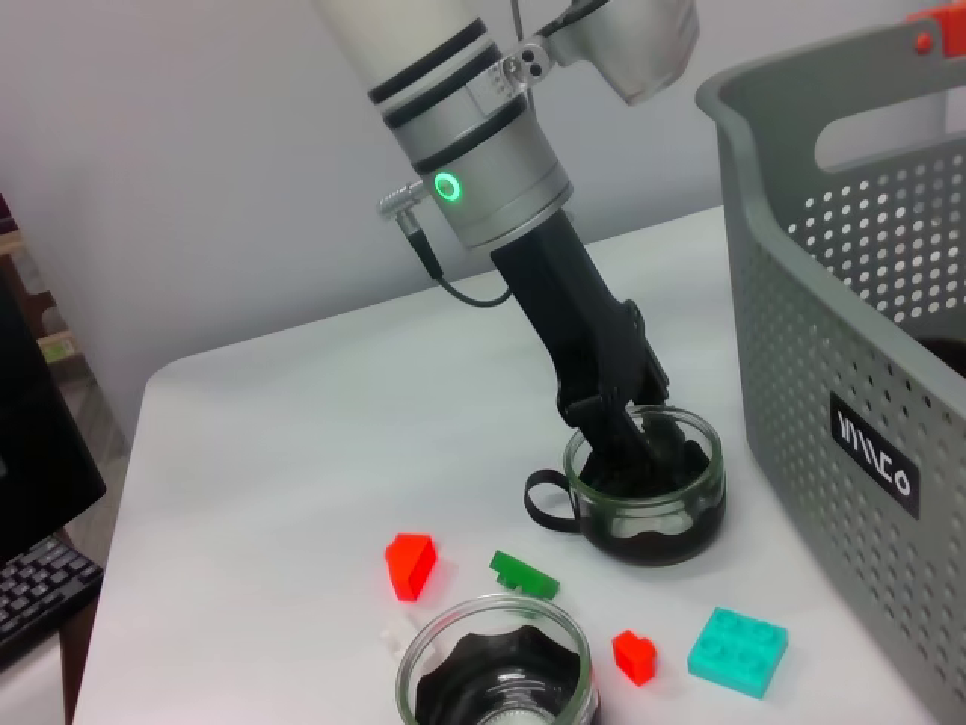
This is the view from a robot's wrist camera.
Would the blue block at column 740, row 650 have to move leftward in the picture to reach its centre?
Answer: yes
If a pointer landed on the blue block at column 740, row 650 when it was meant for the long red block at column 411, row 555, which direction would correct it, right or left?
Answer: left
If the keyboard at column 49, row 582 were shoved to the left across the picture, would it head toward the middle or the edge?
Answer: the edge
